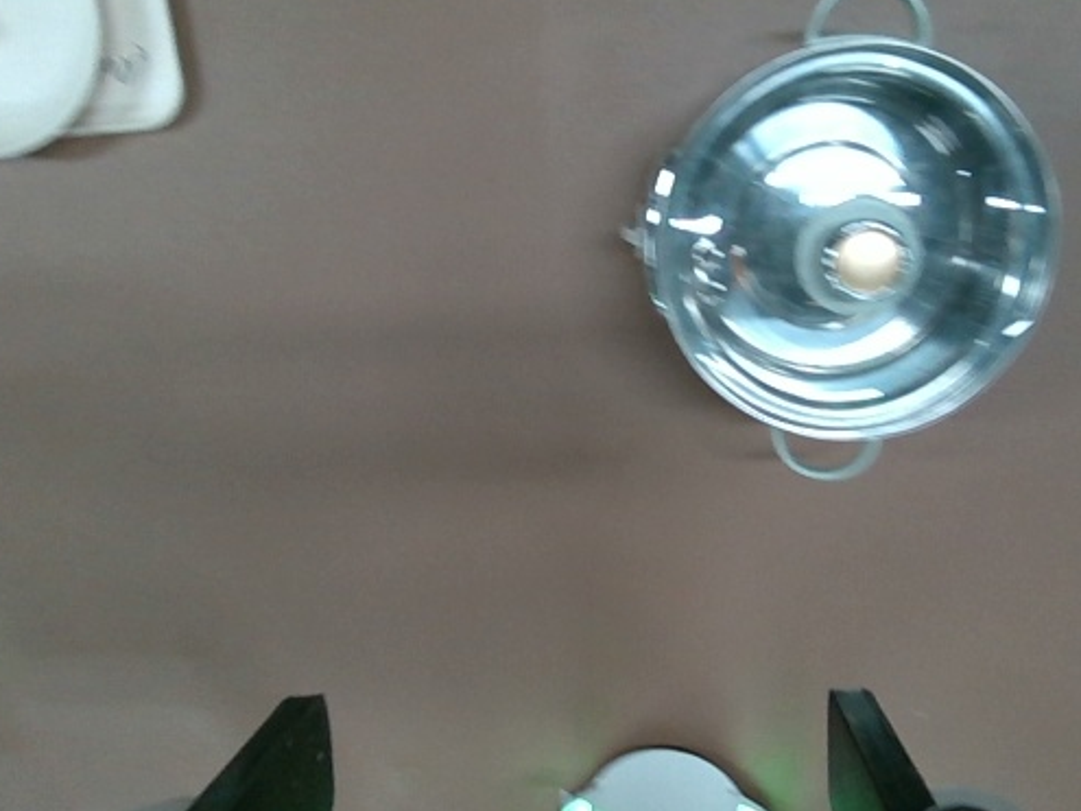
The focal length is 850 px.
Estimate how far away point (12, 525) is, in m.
0.763
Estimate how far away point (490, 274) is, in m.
0.668
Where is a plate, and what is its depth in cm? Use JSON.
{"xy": [9, 14], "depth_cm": 63.4}
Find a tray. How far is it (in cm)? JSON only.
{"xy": [158, 79], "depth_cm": 64.2}
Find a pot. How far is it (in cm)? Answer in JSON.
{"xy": [861, 265], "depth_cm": 50.6}
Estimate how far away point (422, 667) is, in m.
0.774
